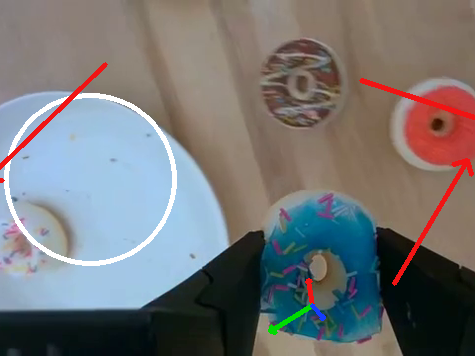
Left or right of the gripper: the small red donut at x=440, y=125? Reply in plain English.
To grasp the small red donut at x=440, y=125, the jaws have to slide right.
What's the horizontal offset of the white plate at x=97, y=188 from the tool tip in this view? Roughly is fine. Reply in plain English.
Measured sideways from the fingers, the position of the white plate at x=97, y=188 is 138 mm to the left.
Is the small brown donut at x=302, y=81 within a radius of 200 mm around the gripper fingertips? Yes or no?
yes
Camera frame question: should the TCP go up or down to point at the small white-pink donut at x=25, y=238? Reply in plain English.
Going by the hand-eye camera, the hand must shift toward the small white-pink donut at x=25, y=238 down.
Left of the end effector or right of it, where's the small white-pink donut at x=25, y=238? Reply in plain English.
For alignment with the small white-pink donut at x=25, y=238, the direction of travel is left.
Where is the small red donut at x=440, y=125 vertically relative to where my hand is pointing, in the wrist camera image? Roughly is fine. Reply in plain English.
In the end effector frame, the vertical misalignment between the approach axis and the small red donut at x=440, y=125 is 25 mm up.
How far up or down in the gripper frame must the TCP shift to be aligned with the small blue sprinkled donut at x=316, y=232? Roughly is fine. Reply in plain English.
The gripper-frame vertical offset from the gripper line to the small blue sprinkled donut at x=316, y=232 comes out to 10 mm up.
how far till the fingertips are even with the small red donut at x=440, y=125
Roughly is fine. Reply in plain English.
Only counting the approach direction, the small red donut at x=440, y=125 is forward of the fingertip plane by 80 mm.
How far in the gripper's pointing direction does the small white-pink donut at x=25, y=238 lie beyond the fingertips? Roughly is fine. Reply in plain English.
To be level with the small white-pink donut at x=25, y=238, the gripper must still advance 85 mm.
